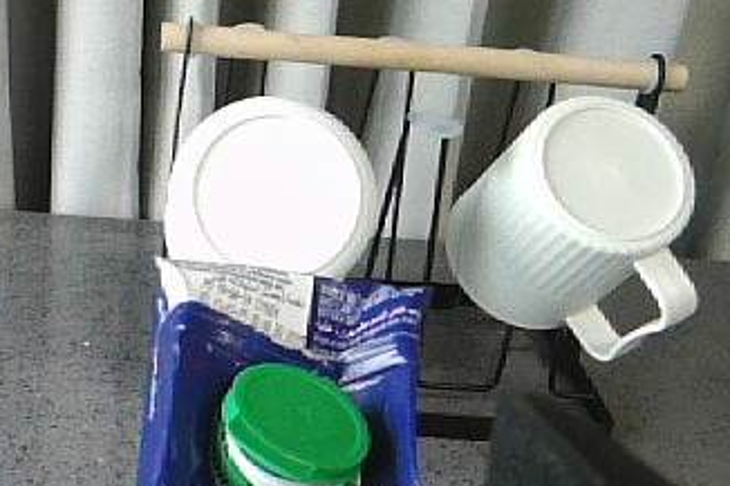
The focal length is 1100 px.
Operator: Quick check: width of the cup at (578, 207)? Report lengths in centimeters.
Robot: Maybe 9.9 centimeters.
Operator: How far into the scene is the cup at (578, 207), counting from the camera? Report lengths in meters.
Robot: The camera is 0.454 meters from the cup at (578, 207).
